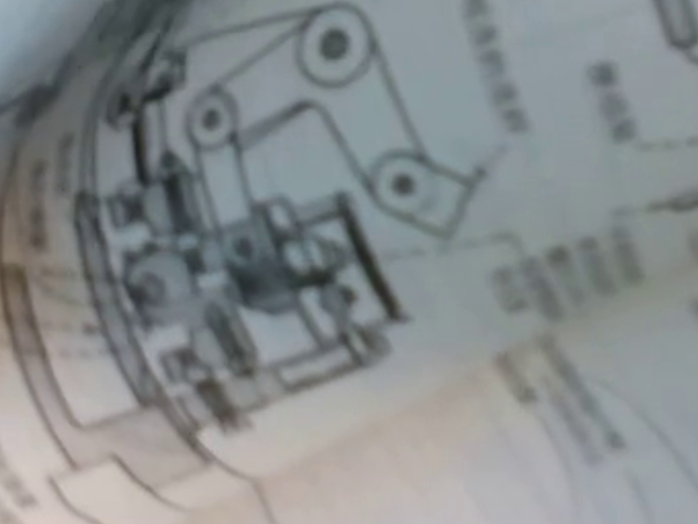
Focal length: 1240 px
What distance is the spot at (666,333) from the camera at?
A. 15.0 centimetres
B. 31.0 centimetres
A
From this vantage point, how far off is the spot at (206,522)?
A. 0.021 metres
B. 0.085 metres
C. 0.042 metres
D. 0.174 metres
D
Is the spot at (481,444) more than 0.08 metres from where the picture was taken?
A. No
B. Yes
B
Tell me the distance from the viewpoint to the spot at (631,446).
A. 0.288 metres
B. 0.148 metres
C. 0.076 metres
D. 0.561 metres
B
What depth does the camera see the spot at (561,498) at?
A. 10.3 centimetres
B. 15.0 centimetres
B
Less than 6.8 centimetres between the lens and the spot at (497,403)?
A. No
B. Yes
A
